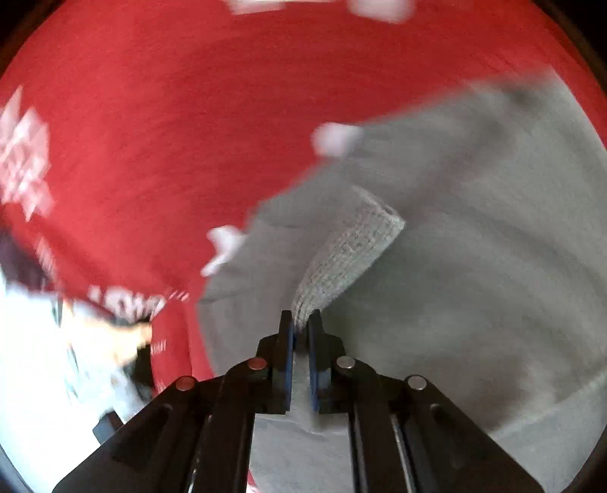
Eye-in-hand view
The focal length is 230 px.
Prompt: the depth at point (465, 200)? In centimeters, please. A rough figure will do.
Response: It's about 11 centimeters away.

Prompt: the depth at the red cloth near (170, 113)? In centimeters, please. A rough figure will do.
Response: It's about 14 centimeters away.

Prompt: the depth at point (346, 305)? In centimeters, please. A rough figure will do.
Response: It's about 16 centimeters away.

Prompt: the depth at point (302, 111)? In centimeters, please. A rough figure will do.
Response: It's about 16 centimeters away.

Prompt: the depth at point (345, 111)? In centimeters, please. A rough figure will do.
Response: It's about 17 centimeters away.

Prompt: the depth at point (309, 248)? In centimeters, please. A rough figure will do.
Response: It's about 21 centimeters away.

